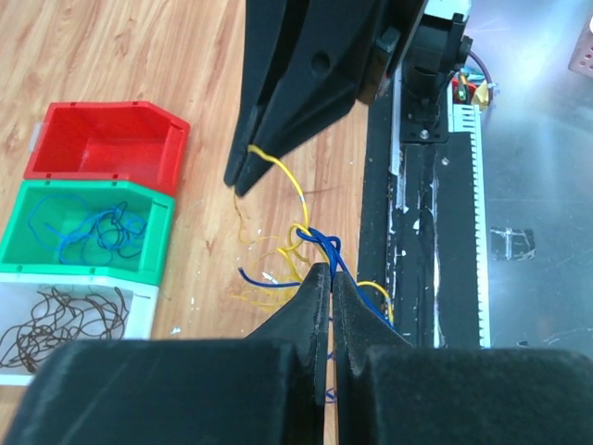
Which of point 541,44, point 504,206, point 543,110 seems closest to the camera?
point 504,206

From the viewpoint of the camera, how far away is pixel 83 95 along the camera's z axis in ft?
2.244

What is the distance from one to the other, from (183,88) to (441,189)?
17.20 inches

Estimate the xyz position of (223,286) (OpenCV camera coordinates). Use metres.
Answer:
(-0.094, 0.085, 0.538)

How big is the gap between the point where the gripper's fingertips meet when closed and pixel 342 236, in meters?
0.396

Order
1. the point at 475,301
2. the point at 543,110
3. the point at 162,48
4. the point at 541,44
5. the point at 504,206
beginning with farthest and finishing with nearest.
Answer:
the point at 162,48
the point at 541,44
the point at 543,110
the point at 504,206
the point at 475,301

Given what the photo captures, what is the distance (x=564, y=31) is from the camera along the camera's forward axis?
616 mm

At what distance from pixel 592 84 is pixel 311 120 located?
1.991ft

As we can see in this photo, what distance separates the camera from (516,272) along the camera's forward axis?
49.0cm

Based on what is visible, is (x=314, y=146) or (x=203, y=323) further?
(x=314, y=146)

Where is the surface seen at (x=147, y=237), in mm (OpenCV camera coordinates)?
(-186, 20, 524)

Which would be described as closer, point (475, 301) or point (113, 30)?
point (475, 301)

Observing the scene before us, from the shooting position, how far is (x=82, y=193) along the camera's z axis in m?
0.538

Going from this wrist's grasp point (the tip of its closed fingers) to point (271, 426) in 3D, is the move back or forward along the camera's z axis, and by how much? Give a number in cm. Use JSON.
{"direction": "back", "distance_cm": 11.5}

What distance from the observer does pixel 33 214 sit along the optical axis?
0.542 metres

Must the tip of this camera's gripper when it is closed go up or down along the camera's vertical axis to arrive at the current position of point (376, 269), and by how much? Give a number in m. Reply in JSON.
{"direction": "down", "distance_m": 0.042}

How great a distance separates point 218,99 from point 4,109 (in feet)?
1.157

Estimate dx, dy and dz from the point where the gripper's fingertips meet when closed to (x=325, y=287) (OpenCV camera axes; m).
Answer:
(-0.004, -0.001, -0.030)

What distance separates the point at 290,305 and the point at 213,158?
1.754ft

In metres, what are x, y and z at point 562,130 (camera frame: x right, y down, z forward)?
(0.393, -0.136, 0.554)

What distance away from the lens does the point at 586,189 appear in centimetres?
51.7

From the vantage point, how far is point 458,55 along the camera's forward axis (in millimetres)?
481

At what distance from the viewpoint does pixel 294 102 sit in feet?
0.551

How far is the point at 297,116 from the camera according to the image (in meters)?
0.185

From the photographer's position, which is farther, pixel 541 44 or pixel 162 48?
pixel 162 48

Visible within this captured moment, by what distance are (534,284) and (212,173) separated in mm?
466

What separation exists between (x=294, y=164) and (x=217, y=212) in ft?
0.426
